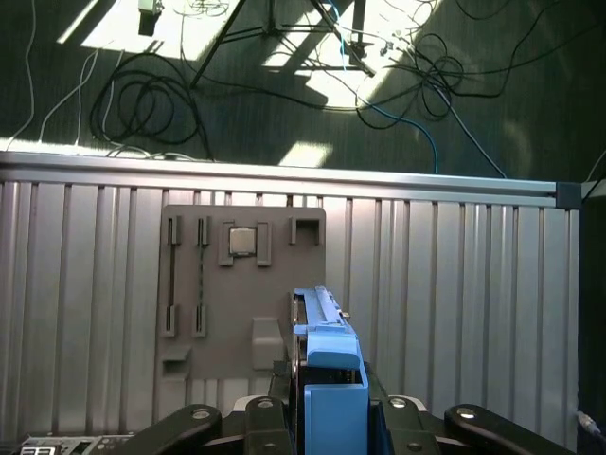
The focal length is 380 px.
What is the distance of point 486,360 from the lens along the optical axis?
514 mm

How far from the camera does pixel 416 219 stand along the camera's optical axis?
0.513m

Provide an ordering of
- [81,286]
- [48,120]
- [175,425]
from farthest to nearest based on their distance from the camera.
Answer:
[48,120], [81,286], [175,425]

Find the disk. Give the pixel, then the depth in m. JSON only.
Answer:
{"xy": [324, 344], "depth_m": 0.123}

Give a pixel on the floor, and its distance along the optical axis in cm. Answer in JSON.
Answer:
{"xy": [285, 85], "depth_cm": 135.2}

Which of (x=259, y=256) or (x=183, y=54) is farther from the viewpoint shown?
(x=183, y=54)

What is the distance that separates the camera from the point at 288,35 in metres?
1.356

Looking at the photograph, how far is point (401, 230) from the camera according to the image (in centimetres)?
51.1

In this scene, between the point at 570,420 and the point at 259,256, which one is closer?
the point at 259,256

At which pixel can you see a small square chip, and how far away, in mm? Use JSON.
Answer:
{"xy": [241, 242], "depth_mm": 469}

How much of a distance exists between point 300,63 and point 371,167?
45.6 cm

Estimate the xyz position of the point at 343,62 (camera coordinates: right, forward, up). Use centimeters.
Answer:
(14.8, 137.3, 62.7)

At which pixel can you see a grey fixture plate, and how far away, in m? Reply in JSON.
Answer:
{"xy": [190, 285], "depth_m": 0.468}

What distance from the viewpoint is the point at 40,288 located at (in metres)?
0.462

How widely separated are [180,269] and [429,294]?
0.332m

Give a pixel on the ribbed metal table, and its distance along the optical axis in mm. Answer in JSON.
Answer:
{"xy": [454, 285], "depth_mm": 515}

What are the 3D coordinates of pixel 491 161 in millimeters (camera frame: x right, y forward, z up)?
(720, 1418, 269)

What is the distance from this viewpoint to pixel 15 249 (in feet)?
1.509

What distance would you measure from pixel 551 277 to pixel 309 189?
0.367 meters

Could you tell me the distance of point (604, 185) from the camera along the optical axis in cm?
111.0

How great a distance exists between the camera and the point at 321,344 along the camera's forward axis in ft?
0.405

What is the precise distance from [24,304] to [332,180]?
16.52 inches
